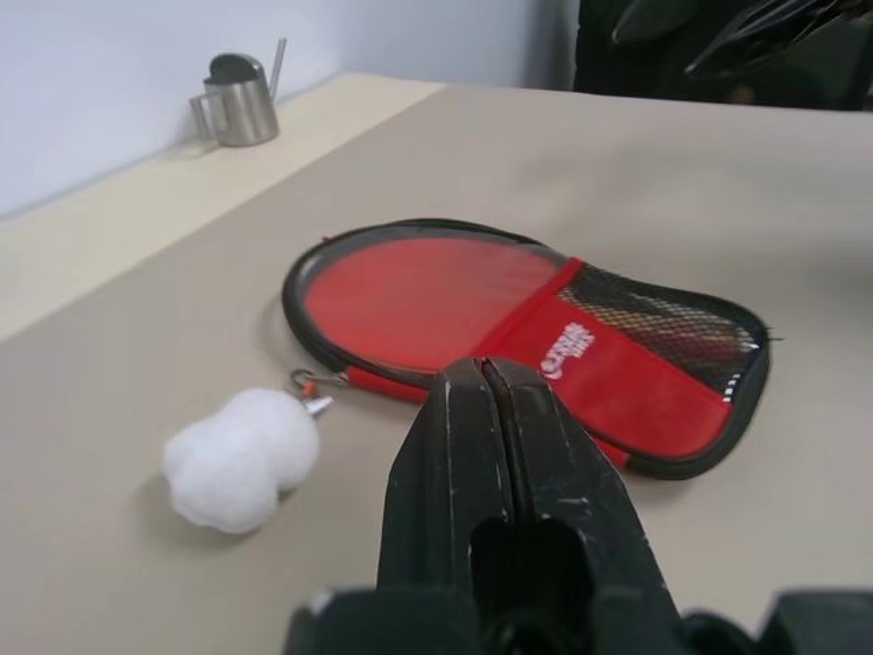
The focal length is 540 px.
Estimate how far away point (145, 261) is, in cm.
46.0
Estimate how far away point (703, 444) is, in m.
0.23
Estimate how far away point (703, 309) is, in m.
0.30
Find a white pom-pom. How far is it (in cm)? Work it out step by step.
Pixel: (228, 464)
Edges: (213, 415), (273, 511)
Span in the image = sqrt((273 - 213)^2 + (511 - 415)^2) = 113 px
Physical span ≈ 5.0 cm
Distance from the camera = focal length * physical span / span in the image = 540 * 5.0 / 113 = 23.9 cm
